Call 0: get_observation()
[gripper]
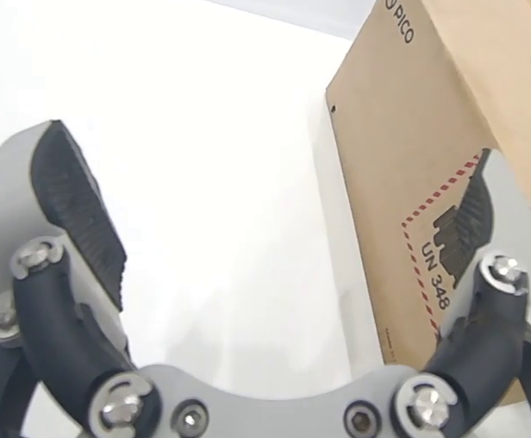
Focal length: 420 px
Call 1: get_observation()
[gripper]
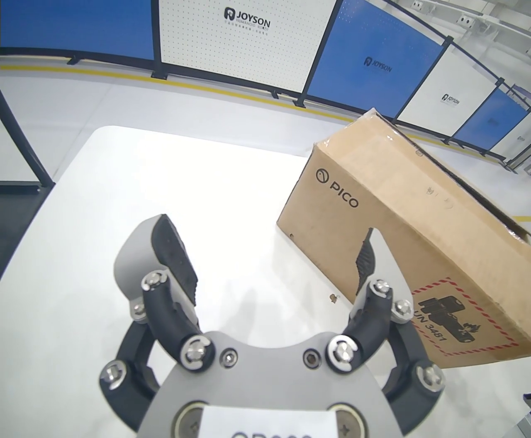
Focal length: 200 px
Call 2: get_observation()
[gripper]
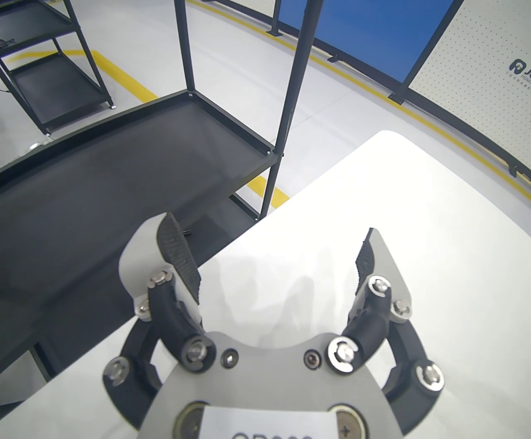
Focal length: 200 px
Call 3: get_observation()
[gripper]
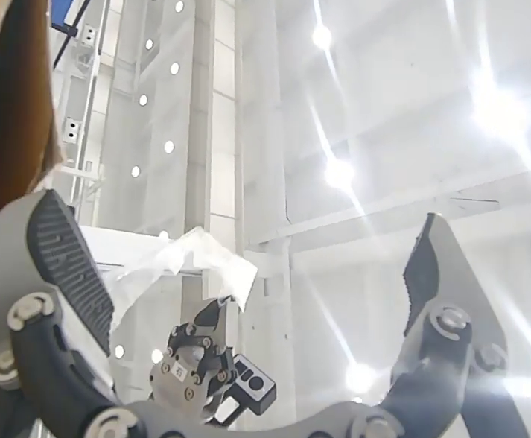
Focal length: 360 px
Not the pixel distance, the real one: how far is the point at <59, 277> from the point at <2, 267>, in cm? 1.3
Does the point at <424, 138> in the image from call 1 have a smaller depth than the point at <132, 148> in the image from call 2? no
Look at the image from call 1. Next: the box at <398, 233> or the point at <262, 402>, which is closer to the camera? point at <262, 402>
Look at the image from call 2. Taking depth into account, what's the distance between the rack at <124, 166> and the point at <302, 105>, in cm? 127.6
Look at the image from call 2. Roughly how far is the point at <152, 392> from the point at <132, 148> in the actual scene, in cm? 56.1
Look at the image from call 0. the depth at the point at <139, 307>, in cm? 28.2
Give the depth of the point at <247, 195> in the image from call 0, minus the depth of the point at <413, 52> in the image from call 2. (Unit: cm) -106.0
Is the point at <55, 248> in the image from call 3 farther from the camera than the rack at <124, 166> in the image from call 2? no
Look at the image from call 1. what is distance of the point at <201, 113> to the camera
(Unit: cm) 161.6
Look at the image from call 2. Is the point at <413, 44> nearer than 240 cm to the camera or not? yes
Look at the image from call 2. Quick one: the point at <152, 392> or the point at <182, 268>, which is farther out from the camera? point at <182, 268>
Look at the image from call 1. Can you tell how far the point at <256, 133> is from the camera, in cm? 169.3
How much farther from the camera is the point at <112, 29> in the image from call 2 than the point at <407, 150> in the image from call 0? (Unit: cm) 110.8
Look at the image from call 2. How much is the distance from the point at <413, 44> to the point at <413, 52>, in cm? 5.5
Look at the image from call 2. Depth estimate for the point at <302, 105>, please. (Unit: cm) 137.1
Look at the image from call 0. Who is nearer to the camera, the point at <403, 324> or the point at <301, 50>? point at <403, 324>
